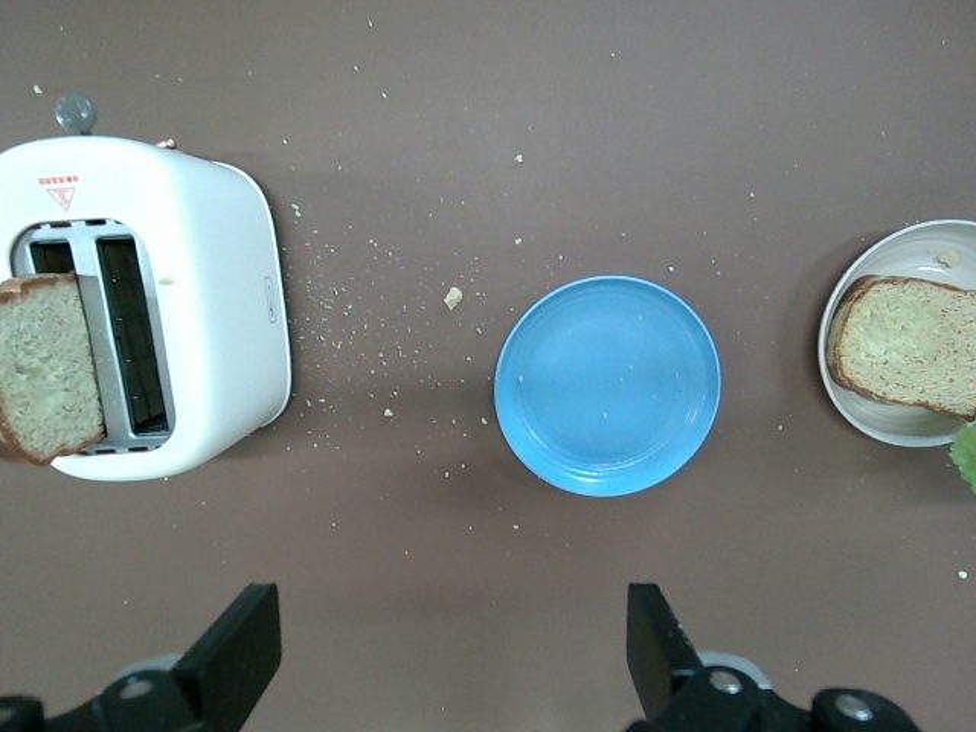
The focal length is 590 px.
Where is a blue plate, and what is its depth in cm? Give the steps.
Pixel: (607, 374)
Endpoints: (494, 386), (719, 386)
Span in pixels = 719 − 494 = 225 px
Physical span ≈ 19.6 cm
Distance from the camera = focal length × physical span / span in pixels = 590 × 19.6 / 225 = 51.4 cm
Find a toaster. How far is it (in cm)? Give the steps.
Pixel: (163, 232)
Endpoints: (126, 140), (162, 476)
Span in pixels = √((162 − 126)² + (476 − 140)²) = 338 px
Physical span ≈ 21.3 cm
Distance from the camera = focal length × physical span / span in pixels = 590 × 21.3 / 338 = 37.2 cm
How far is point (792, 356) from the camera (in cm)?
53.1
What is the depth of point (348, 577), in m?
0.579
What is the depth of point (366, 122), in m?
0.496
